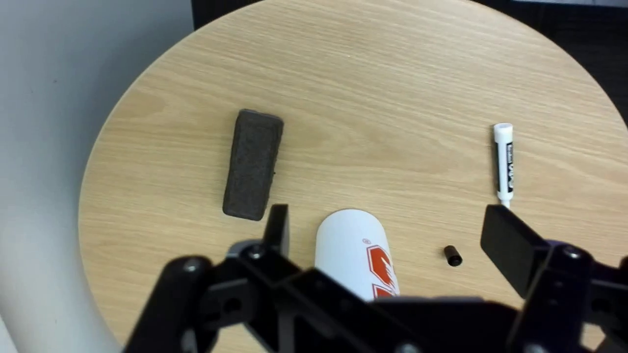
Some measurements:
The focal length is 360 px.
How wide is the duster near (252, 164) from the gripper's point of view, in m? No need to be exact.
The duster near (252, 164): about 0.05 m.
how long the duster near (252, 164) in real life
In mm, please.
Maybe 129 mm.
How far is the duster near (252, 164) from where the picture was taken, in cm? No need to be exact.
Its depth is about 41 cm.
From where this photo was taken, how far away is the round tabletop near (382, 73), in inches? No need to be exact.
The depth is 15 in.
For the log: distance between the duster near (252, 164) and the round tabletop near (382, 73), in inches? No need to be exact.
About 7 in, straight-line.
